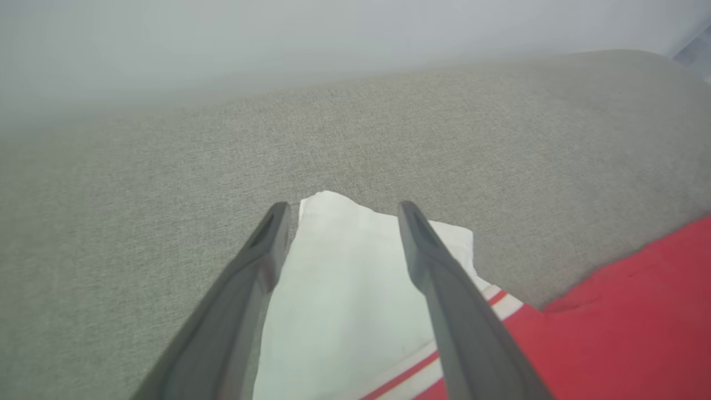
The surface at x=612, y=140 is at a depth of 27 centimeters.
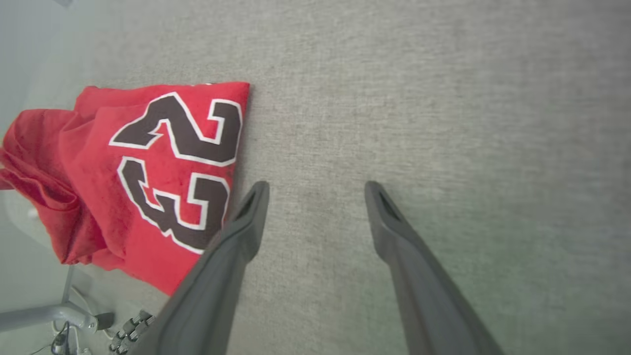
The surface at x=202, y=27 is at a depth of 19 centimeters.
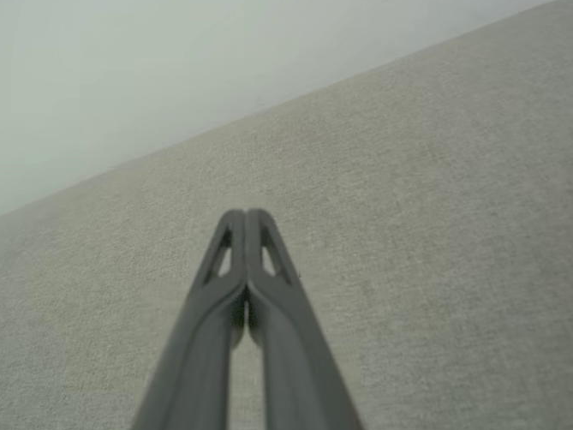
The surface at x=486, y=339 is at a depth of 20 centimeters.
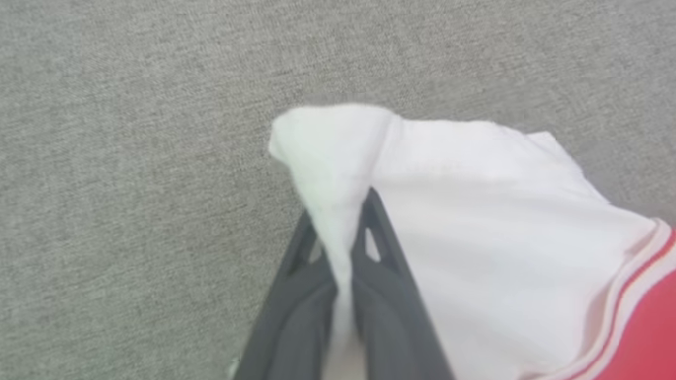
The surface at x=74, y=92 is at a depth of 18 centimeters.
